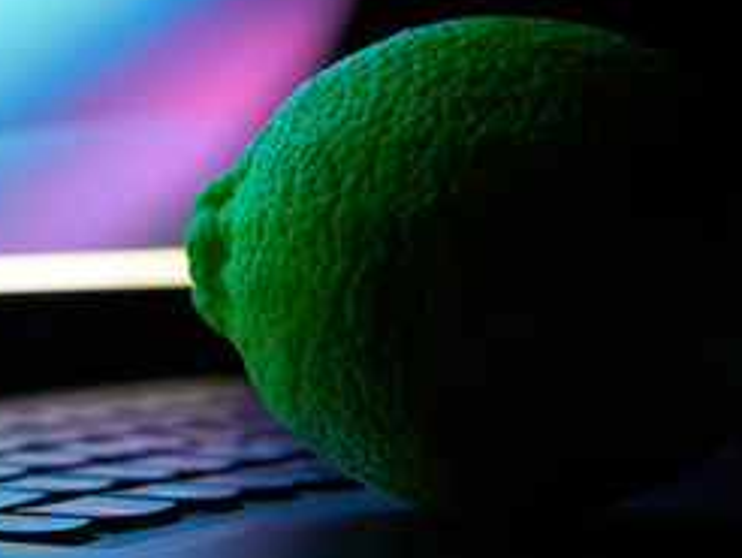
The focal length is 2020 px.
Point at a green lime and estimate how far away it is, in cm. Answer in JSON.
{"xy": [484, 266], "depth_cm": 20.3}
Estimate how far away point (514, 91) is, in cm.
21.2
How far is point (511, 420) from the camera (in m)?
0.206
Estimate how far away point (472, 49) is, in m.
0.219
